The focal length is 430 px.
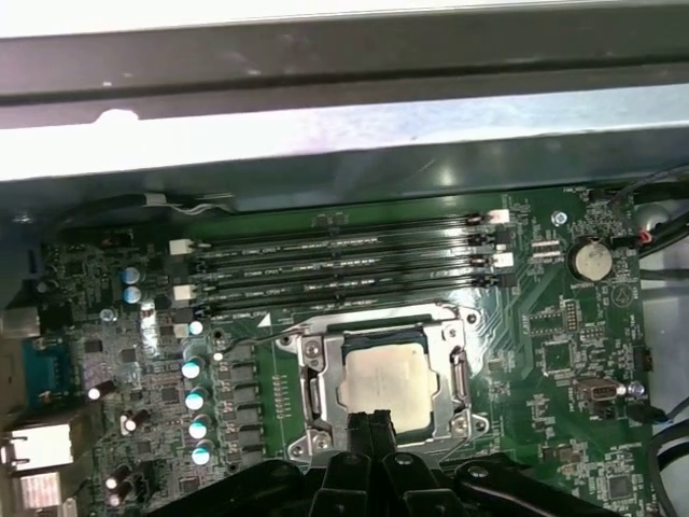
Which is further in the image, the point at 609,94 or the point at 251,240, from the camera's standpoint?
the point at 251,240

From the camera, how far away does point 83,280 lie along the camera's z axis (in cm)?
20.2

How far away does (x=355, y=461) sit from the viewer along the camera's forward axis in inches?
4.26

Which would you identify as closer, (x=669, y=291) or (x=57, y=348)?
(x=57, y=348)

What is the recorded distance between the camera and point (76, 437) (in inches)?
7.09

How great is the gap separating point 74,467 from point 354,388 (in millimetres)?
130

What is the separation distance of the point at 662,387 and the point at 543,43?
262mm

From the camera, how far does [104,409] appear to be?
204 mm

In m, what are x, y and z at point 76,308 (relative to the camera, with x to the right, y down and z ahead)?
(-0.127, 0.021, 0.202)

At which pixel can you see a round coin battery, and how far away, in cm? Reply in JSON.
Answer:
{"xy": [589, 260], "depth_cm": 21.9}

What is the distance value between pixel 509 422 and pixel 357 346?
3.63 inches

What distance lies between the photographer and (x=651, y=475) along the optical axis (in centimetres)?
22.6

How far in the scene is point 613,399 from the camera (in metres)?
0.23

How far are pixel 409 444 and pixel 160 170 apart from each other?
0.625 feet

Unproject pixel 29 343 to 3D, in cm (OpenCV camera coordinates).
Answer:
(-14.2, 3.6, 19.1)

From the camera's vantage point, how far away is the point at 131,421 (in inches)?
7.62

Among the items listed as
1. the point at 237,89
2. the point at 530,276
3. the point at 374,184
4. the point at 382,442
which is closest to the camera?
the point at 237,89

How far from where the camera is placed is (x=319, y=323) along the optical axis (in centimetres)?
21.2

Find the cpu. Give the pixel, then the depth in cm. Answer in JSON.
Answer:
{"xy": [382, 377], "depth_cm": 20.8}
